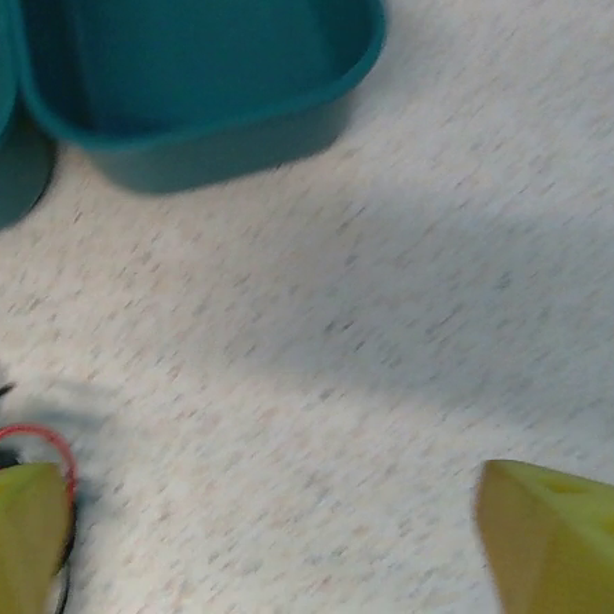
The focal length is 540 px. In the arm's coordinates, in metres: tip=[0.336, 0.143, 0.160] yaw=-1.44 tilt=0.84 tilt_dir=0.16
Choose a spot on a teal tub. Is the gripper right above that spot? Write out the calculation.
Teal tub: pixel (194, 69)
Where the gripper would land: (283, 498)
Offset right in the image ≈ -0.045 m
Offset up in the image ≈ 0.228 m
Image right, in the arm's axes = (cos(yaw), sin(yaw)) = (cos(-1.44), sin(-1.44)) = (0.130, -0.991)
Image up, in the arm's axes = (-sin(yaw), cos(yaw)) = (0.991, 0.130)
Move = offset right · image right + offset up · image up = -0.045 · (0.130, -0.991) + 0.228 · (0.991, 0.130) = (0.220, 0.074) m
Goal = tip + move = (0.336, 0.143) + (0.220, 0.074) = (0.556, 0.217) m
Distance to move = √(0.220² + 0.074²) = 0.232 m
Lined up (within 0.02 m)? 0.232 ≥ 0.02, so no
